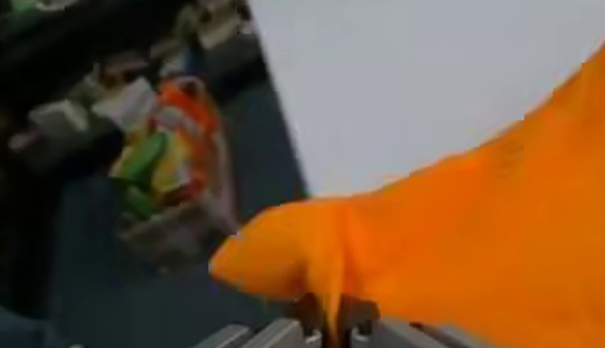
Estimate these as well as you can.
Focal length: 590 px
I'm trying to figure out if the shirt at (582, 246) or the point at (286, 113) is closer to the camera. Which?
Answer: shirt at (582, 246)
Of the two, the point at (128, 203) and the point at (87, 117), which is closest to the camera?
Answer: point at (128, 203)
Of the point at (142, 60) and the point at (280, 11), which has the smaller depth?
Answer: point at (280, 11)
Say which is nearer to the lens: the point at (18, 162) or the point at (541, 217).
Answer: point at (541, 217)
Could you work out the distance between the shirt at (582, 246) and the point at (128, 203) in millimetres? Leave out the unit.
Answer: 1305
